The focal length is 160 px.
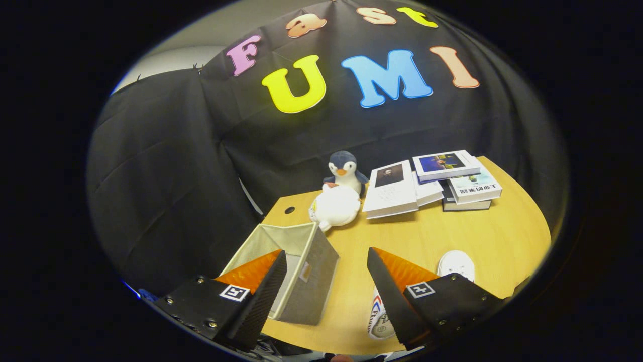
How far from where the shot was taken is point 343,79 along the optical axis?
612 mm

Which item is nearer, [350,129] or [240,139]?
[350,129]

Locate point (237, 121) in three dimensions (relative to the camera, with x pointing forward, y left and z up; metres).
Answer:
(0.830, 0.544, 0.465)

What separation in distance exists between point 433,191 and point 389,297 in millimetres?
453

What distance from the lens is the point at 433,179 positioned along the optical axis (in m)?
0.461

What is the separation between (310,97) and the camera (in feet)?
2.275

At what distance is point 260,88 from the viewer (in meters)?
0.702

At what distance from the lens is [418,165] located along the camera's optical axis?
21.26 inches

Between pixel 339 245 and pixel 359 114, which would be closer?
pixel 339 245

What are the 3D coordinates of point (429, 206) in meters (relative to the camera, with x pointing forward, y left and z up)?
(0.453, -0.331, -0.071)

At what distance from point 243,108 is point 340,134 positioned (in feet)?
1.989

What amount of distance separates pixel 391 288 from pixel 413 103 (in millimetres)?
820

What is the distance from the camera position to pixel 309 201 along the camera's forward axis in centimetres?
83.4

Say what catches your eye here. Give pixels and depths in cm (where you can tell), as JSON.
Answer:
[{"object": "white plush", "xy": [335, 206], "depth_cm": 52.2}, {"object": "wooden table", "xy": [452, 236], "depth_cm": 32.4}, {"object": "penguin plush", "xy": [345, 171], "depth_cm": 58.3}, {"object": "open grey fabric storage box", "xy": [297, 262]}]

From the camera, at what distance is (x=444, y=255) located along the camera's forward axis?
27.8 centimetres

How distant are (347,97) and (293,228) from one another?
684 millimetres

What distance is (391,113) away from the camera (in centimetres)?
65.6

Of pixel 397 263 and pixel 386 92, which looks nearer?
pixel 397 263
